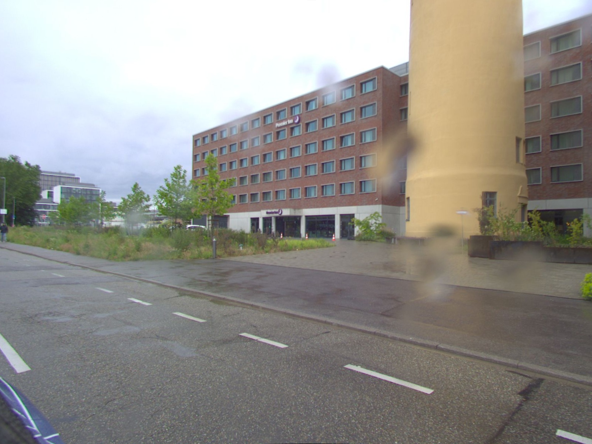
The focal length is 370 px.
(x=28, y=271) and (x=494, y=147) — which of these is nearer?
(x=28, y=271)

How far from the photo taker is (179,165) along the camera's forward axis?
97.0ft

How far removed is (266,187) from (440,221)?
3650 cm

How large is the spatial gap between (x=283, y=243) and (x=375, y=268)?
373 inches

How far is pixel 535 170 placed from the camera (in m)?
34.6

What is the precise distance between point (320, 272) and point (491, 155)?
1921cm

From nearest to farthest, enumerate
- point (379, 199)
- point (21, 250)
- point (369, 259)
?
point (369, 259) < point (21, 250) < point (379, 199)

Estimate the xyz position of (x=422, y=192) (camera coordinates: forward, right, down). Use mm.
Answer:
(27273, 9491, -2172)

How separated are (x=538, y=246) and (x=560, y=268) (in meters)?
3.81

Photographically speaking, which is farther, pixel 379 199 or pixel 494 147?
pixel 379 199

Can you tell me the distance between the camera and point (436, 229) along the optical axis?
2617 centimetres

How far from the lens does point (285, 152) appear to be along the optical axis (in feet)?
182

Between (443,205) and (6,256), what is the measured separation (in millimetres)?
24817

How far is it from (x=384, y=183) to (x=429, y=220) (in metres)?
17.2

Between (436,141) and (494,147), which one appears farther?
(436,141)

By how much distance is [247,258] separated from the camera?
16157 mm

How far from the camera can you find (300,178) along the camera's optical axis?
174ft

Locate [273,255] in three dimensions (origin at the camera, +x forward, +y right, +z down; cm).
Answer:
(1753, -103, 152)

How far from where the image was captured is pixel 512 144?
2527 cm

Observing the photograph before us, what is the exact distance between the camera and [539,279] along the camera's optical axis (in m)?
9.59

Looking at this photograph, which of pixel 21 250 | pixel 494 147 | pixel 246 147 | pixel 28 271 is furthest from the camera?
pixel 246 147

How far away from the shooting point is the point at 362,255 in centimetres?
1687

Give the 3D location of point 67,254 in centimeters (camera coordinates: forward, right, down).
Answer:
(1842, -1102, 151)
